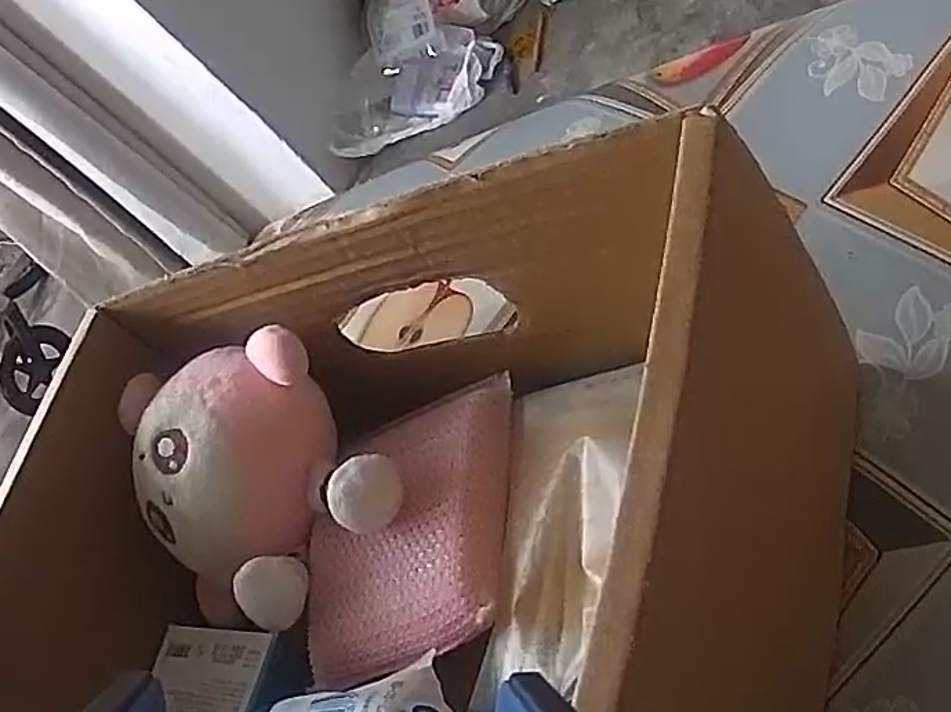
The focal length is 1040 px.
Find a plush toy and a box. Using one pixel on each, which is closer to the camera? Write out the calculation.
Plush toy: pixel (238, 475), depth ~ 38.5 cm
Box: pixel (712, 599), depth ~ 21.5 cm
Compare the depths: 21.5 < 38.5
Closer: box
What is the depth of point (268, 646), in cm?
39.2
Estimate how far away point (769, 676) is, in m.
0.236
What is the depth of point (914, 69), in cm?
35.9
